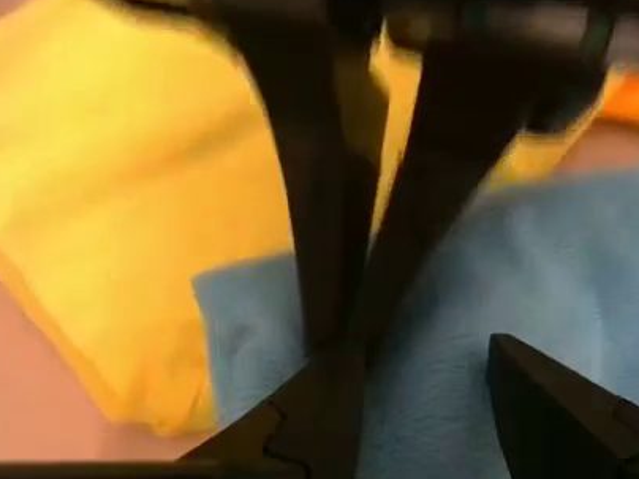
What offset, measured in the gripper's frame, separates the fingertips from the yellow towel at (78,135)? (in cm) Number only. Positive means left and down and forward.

+12.1, -3.5, +9.2

